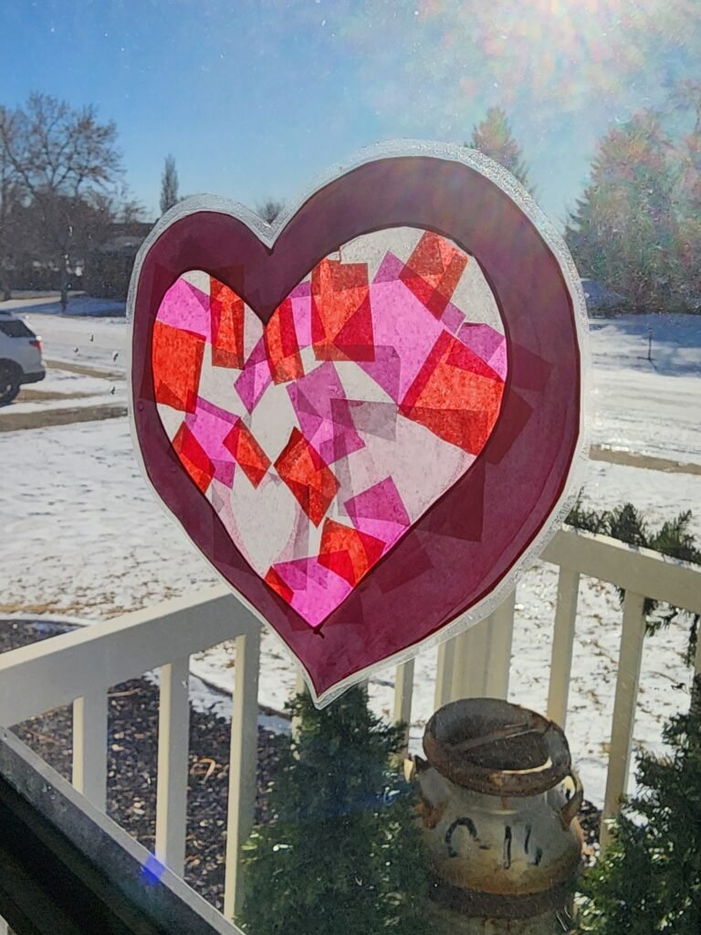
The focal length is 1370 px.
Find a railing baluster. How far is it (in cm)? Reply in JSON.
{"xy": [243, 764], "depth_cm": 300.4}
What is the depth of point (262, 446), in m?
2.642
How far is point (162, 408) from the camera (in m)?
2.894
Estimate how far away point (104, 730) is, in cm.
325.9
